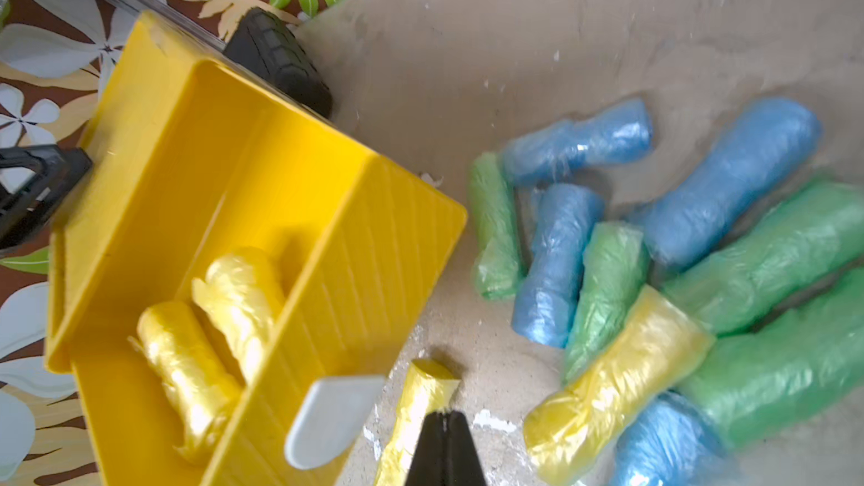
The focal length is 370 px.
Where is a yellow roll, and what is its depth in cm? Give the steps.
Pixel: (660, 348)
Edge pixels: (538, 473), (683, 313)
Size in pixels = sqrt((683 - 538)^2 + (473 - 313)^2) = 216 px
Real size ≈ 10.5 cm
Depth = focal length * real size / size in pixels = 370 * 10.5 / 216 = 18.0 cm
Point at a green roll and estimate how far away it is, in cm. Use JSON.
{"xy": [830, 223], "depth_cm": 18.1}
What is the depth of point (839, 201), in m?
0.181
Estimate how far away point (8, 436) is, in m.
0.539
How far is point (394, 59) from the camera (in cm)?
47.7
